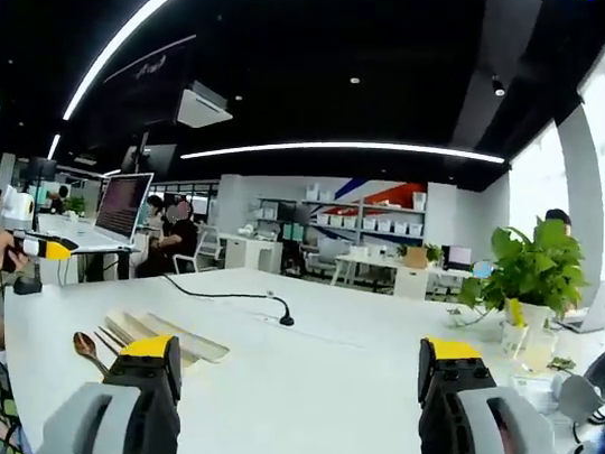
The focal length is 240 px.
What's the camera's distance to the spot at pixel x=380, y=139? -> Approximately 3.67m.
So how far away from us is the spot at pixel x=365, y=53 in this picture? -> Approximately 1.80m.
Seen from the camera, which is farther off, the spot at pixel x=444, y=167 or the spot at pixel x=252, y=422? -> The spot at pixel x=444, y=167.
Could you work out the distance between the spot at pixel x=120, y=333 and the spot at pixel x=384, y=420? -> Approximately 0.46m.
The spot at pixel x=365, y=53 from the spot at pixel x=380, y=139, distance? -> Approximately 2.01m.
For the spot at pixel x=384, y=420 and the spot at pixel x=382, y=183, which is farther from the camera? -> The spot at pixel x=382, y=183.
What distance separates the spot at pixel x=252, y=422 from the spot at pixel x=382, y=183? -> Approximately 5.39m.
